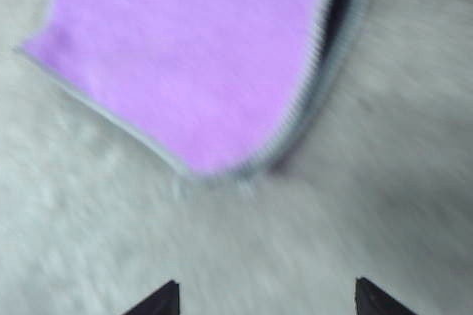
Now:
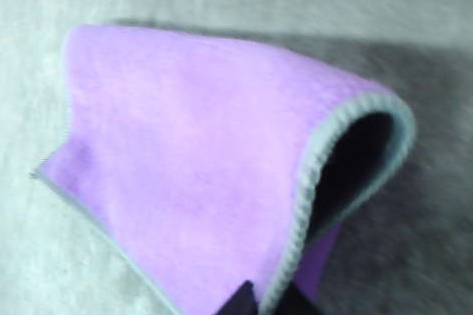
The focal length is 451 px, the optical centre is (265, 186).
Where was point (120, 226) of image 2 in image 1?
[100, 91]
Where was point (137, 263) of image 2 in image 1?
[117, 116]
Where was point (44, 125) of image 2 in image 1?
[5, 24]
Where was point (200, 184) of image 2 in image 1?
[180, 48]
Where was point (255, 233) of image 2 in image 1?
[223, 76]
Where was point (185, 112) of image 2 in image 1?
out of view
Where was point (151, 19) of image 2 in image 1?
out of view
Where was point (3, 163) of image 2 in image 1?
out of view
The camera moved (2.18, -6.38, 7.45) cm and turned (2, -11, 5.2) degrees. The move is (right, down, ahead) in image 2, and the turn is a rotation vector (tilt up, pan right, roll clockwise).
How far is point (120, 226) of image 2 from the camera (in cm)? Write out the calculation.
In image 1: (100, 91)
Lens distortion: small
With the camera's turn undone = (100, 91) rotated by (-2, 11, -5.2) degrees = (187, 122)
Shift in y = 122 - 226 = -104 px
Pixels from centre = 122 - 186 = -64 px
Depth = (focal length * move down - pixels from centre * move ahead) / shift = (451 * (-6.38) - (-64) * 7.45) / (-104) = (-2877.38 - (-476.8)) / (-104) = -2400.58 / (-104) = 23.1 cm
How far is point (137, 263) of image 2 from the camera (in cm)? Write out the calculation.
In image 1: (117, 116)
Lens distortion: small
With the camera's turn undone = (117, 116) rotated by (-2, 11, -5.2) degrees = (204, 144)
Shift in y = 144 - 263 = -119 px
Pixels from centre = 144 - 186 = -42 px
Depth = (focal length * move down - pixels from centre * move ahead) / shift = (451 * (-6.38) - (-42) * 7.45) / (-119) = (-2877.38 - (-312.9)) / (-119) = -2564.48 / (-119) = 21.6 cm
